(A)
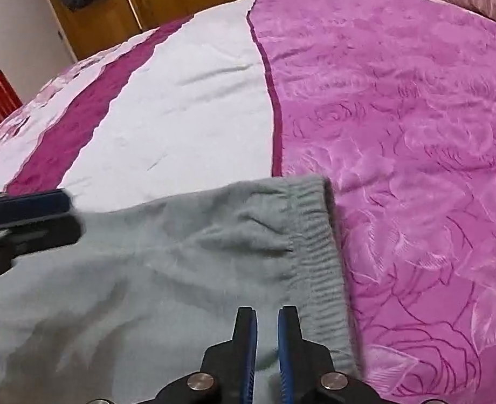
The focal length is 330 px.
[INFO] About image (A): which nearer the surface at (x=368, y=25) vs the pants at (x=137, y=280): the pants at (x=137, y=280)
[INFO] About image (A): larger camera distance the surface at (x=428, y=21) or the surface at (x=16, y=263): the surface at (x=428, y=21)
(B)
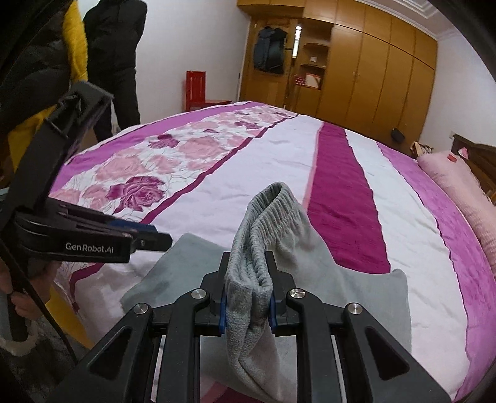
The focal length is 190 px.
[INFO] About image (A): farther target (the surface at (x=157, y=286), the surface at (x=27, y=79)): the surface at (x=27, y=79)
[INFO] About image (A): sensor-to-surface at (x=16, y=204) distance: 6.6 in
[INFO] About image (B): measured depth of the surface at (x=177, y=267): 8.5 in
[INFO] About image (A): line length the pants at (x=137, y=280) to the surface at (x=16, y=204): 3.8 in
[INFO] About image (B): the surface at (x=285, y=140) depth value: 25.4 in
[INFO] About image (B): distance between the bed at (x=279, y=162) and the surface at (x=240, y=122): 13.8 in
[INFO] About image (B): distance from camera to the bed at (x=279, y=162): 19.4 in
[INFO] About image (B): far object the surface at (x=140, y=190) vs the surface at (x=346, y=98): the surface at (x=346, y=98)
